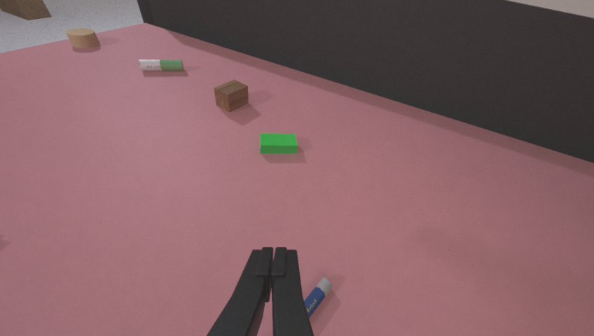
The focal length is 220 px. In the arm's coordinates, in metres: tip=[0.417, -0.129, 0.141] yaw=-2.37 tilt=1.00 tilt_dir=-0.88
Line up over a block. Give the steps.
Block: at (278, 143)
Spot straight below the gripper: (267, 305)
Offset right in the image ~ -0.004 m
Offset up in the image ~ 0.172 m
Image right, in the arm's axes = (cos(yaw), sin(yaw)) = (cos(-2.37), sin(-2.37)) = (-0.717, -0.697)
Image up, in the arm's axes = (-sin(yaw), cos(yaw)) = (0.697, -0.717)
Move = offset right * image right + offset up * image up = -0.004 * (-0.717, -0.697) + 0.172 * (0.697, -0.717) = (0.123, -0.121) m
New position = tip + move = (0.417, -0.129) + (0.123, -0.121) = (0.540, -0.250) m
Distance to move = sqrt(0.123**2 + (-0.121)**2) = 0.173 m
Lined up already (within 0.02 m)? 0.173 >= 0.02, so no
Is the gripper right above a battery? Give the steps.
Battery: at (160, 65)
Spot straight below the gripper: (267, 305)
Offset right in the image ~ -0.216 m
Offset up in the image ~ 0.348 m
Image right, in the arm's axes = (cos(yaw), sin(yaw)) = (cos(-2.37), sin(-2.37)) = (-0.717, -0.697)
Image up, in the arm's axes = (-sin(yaw), cos(yaw)) = (0.697, -0.717)
Move = offset right * image right + offset up * image up = -0.216 * (-0.717, -0.697) + 0.348 * (0.697, -0.717) = (0.397, -0.099) m
New position = tip + move = (0.417, -0.129) + (0.397, -0.099) = (0.814, -0.228) m
Distance to move = sqrt(0.397**2 + (-0.099)**2) = 0.409 m
Lined up (within 0.02 m)? 0.409 >= 0.02, so no
